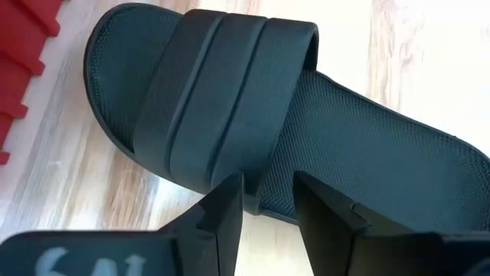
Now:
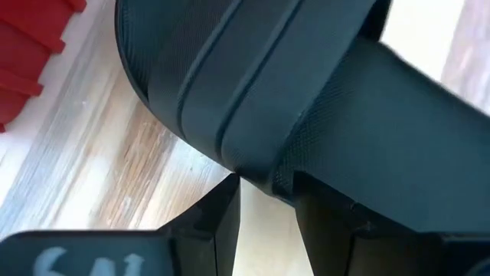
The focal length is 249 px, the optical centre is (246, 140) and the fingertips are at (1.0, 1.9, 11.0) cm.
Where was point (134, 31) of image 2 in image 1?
[105, 90]
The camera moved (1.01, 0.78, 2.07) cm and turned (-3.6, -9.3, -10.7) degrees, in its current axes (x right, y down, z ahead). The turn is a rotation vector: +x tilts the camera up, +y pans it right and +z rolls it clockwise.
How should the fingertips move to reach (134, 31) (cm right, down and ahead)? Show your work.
Same point in image 1: (105, 90)
Lens distortion: small
Without the rotation = (105, 90) rotated by (3.6, 9.3, 10.7) degrees = (164, 57)
Disparity in x = 164 - 134 = 30 px
Pixels from centre = 164 - 246 = -82 px
Depth = (focal length * move right - pixels from centre * move ahead) / disparity = (249 * 1.01 - (-82) * 2.07) / 30 = (251.49 - (-169.74)) / 30 = 421.23 / 30 = 14.0 cm
Right of the camera = (x - centre x) * depth / focal length = (134 - 246) * 14.0 / 249 = -6.3 cm
Down from the camera = (y - centre y) * depth / focal length = (31 - 140) * 14.0 / 249 = -6.1 cm
Offset = (right, down, depth) - fingertips = (-6.3, -6.1, 14.0) - (1.0, 1.9, 11.0) = (-7.3, -8.0, 3.0) cm
Between the fingers? no
